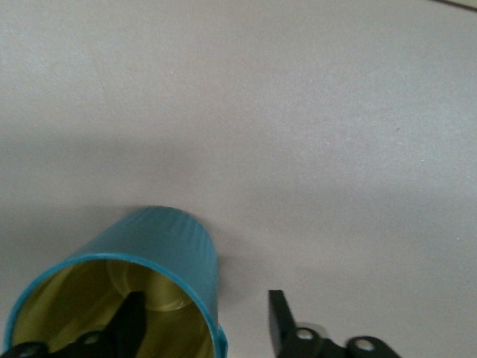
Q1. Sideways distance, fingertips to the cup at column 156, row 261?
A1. Probably 18 millimetres to the left.

